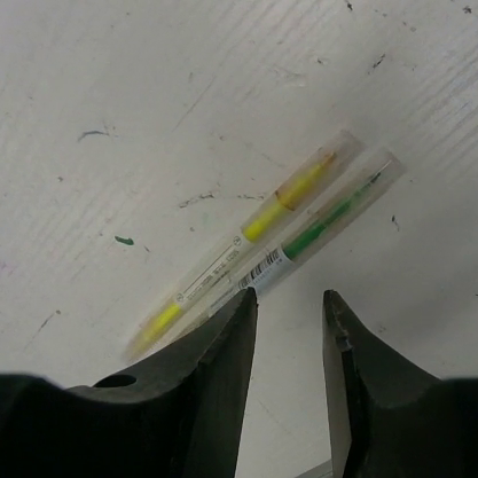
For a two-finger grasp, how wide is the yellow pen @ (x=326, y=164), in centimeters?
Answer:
1.2 cm
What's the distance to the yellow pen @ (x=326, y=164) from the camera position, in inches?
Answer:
6.3 in
